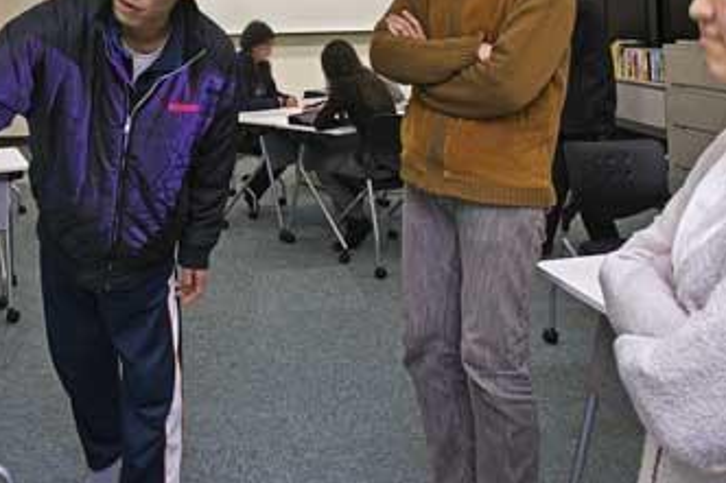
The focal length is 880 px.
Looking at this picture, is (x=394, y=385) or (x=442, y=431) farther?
(x=394, y=385)

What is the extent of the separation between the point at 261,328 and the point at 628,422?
154 centimetres

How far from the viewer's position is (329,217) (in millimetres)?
5255

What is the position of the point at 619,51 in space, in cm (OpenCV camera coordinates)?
(212, -160, 758)

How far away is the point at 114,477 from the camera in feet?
7.93

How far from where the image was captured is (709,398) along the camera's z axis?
86 centimetres

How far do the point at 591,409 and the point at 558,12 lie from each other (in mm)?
981

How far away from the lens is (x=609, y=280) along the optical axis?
1.06 metres

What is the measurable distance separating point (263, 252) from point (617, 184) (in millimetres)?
2369

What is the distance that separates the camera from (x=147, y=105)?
5.68 feet

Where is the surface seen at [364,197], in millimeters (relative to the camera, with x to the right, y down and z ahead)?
(1, -261, 5245)

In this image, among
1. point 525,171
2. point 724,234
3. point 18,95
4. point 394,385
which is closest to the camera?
point 724,234

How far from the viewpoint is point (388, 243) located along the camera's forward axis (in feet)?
17.7

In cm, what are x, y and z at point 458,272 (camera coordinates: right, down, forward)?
(21, 7, 206)

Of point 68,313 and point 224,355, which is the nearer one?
point 68,313

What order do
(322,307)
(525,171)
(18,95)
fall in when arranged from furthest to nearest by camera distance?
(322,307) → (525,171) → (18,95)

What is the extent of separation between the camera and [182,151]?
180 cm

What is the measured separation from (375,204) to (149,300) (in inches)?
124

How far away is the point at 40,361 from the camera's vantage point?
3376mm

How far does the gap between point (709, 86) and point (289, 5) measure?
4.93 m

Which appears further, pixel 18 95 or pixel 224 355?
pixel 224 355

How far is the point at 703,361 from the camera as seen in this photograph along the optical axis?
2.83 ft

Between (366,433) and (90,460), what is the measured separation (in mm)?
914
